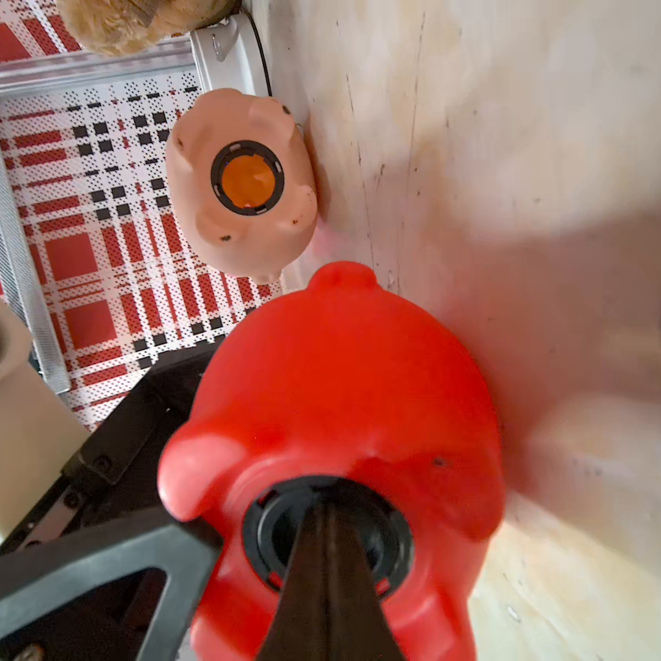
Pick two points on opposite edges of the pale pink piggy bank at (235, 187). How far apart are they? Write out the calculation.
Actual size ~ 9.3 cm
Opposite edges: (173, 205), (311, 166)
Size in pixels = sqrt((311 - 173)**2 + (205 - 166)**2) = 143 px
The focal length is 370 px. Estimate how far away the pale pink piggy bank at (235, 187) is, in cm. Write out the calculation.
Distance from the camera = focal length * actual size / size in pixels = 370 * 9.3 / 143 = 24.1 cm
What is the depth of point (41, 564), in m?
0.097
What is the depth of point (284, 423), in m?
0.085
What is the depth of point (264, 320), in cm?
11.4
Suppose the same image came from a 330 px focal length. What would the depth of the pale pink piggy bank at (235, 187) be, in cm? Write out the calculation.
Distance from the camera = focal length * actual size / size in pixels = 330 * 9.3 / 143 = 21.5 cm
